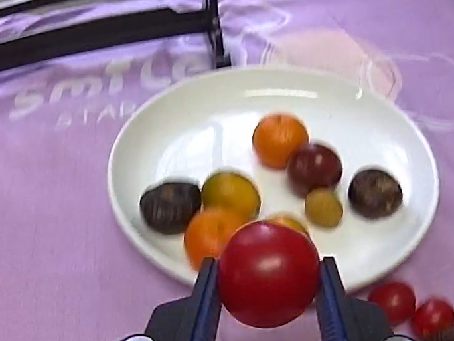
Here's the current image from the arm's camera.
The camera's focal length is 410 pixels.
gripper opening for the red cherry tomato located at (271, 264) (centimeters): 2.8
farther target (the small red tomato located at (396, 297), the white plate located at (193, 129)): white plate
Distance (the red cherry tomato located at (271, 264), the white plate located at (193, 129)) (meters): 0.274
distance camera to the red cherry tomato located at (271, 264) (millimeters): 108
